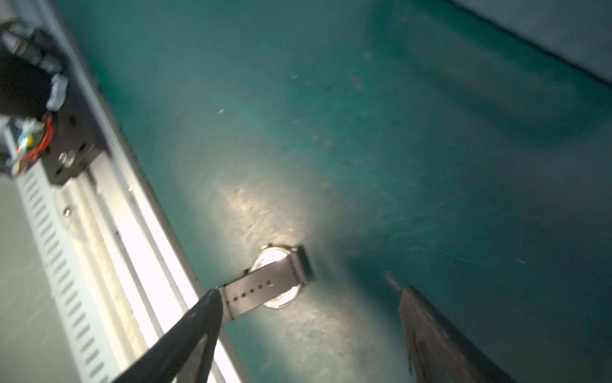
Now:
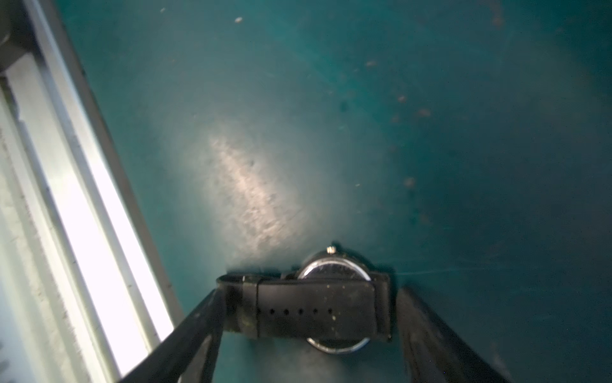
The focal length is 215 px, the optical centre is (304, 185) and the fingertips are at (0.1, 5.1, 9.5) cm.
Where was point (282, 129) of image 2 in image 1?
[252, 168]
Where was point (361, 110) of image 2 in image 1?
[294, 149]
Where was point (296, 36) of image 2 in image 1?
[255, 113]
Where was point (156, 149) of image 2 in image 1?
[181, 194]
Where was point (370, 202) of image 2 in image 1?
[306, 201]
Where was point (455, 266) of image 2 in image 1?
[358, 228]
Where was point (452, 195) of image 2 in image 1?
[351, 187]
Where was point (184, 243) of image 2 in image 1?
[202, 248]
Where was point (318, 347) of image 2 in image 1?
[270, 306]
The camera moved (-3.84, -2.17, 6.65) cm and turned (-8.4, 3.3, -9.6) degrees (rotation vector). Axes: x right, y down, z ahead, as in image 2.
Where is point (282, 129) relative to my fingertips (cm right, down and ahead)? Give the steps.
Match in image 1: (252, 168)
Lens distortion: small
Without the rotation = (252, 168) rotated by (8.4, -3.3, 9.6) degrees = (244, 125)
Disparity in x = 244 − 282 = -38 px
Pixels from centre = 244 − 304 = -60 px
Depth = (focal length × move right − pixels from centre × move ahead) ÷ disparity = (215 × (-3.84) − (-60) × 6.65) ÷ (-38) = (-825.6 − (-399)) ÷ (-38) = -426.6 ÷ (-38) = 11.2 cm
Right of the camera ≈ -1.1 cm
Down from the camera ≈ -2.7 cm
Offset = (right, down, depth) − fingertips = (-1.1, -2.7, 11.2) − (0.1, 5.1, 9.5) = (-1.2, -7.8, 1.7) cm
Would closing now pinch that exact spot? no
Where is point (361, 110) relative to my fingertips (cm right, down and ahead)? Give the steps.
Match in image 1: (294, 149)
Lens distortion: small
Without the rotation = (294, 149) rotated by (8.4, -3.3, 9.6) degrees = (290, 113)
Disparity in x = 290 − 361 = -71 px
Pixels from centre = 290 − 304 = -14 px
Depth = (focal length × move right − pixels from centre × move ahead) ÷ disparity = (215 × (-3.84) − (-14) × 6.65) ÷ (-71) = (-825.6 − (-93.1)) ÷ (-71) = -732.5 ÷ (-71) = 10.3 cm
Right of the camera ≈ 2.8 cm
Down from the camera ≈ -3.3 cm
Offset = (right, down, depth) − fingertips = (2.8, -3.3, 10.3) − (0.1, 5.1, 9.5) = (2.7, -8.4, 0.8) cm
Would closing now pinch that exact spot? no
